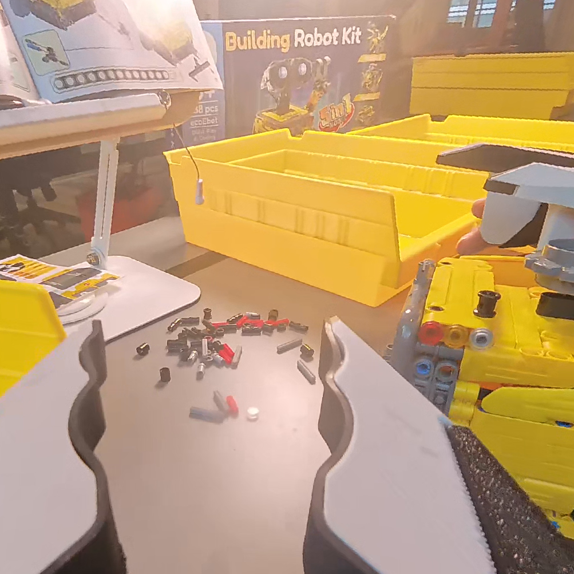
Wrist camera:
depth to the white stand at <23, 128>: 29.1 cm
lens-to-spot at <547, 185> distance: 26.7 cm
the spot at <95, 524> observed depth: 6.2 cm
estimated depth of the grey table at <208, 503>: 22.0 cm
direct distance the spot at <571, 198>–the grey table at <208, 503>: 24.2 cm
